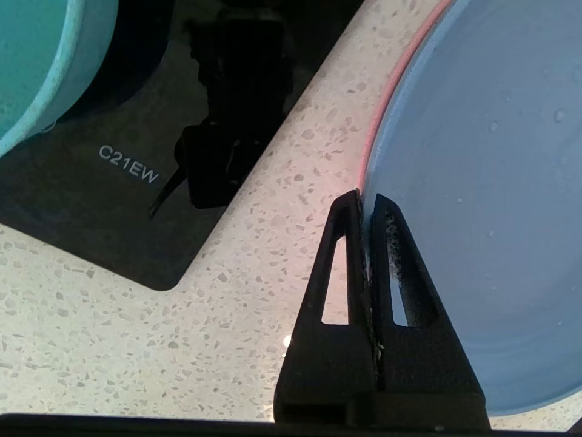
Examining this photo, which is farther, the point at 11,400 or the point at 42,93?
the point at 11,400

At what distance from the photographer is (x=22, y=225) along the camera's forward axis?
0.157 metres

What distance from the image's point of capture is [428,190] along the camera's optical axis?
158 millimetres

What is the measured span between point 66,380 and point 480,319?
0.200m

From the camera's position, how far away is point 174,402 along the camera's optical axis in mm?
205

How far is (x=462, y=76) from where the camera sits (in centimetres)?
14.0

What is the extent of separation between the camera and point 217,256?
178mm

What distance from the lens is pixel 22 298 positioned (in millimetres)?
173

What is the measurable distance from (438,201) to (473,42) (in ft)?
0.201

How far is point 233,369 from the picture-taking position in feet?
0.666

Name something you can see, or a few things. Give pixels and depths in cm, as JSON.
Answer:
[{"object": "grey-blue plate", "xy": [538, 200], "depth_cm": 16.9}]

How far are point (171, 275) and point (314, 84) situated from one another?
0.100 m

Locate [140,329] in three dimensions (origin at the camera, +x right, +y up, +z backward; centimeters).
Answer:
(-6.9, -5.2, -18.7)

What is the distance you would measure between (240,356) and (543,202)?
16.3 cm

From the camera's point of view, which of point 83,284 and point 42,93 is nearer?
point 42,93

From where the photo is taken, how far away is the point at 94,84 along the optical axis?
143mm

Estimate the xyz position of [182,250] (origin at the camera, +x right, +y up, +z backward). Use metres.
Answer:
(-0.045, -0.014, -0.170)
